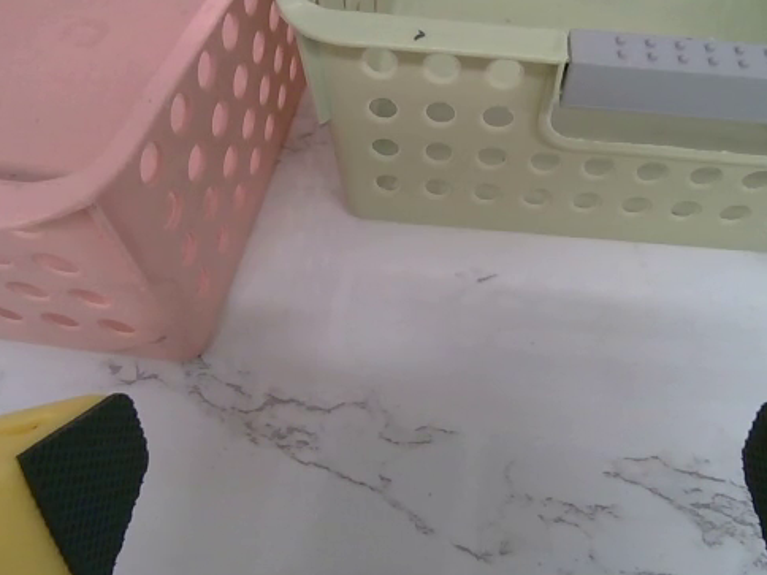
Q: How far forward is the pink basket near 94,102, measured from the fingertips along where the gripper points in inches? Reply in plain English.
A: It's 6.2 inches.
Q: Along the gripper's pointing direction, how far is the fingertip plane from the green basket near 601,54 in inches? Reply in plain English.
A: The green basket near 601,54: 2.6 inches.
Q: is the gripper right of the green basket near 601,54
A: no
